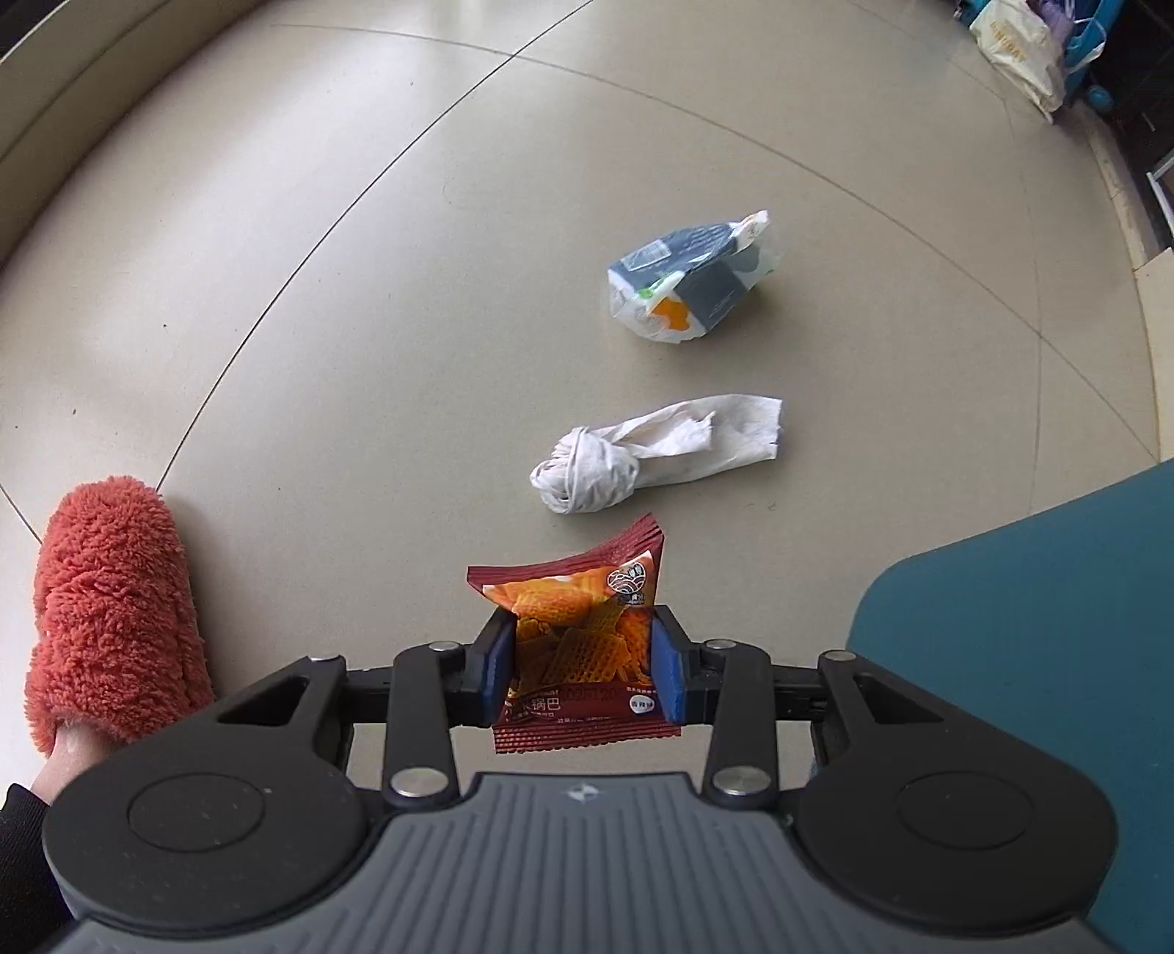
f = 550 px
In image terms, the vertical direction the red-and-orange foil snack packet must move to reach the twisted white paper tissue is up.
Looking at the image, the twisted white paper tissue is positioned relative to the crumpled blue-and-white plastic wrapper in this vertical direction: down.
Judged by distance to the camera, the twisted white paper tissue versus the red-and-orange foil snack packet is farther.
